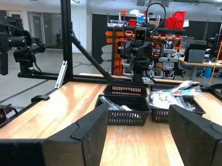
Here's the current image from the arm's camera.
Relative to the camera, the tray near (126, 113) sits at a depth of 400 mm.
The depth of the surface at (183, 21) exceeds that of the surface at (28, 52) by 1221 mm.
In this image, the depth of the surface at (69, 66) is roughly 776 mm.
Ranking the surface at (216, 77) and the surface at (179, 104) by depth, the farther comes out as the surface at (216, 77).
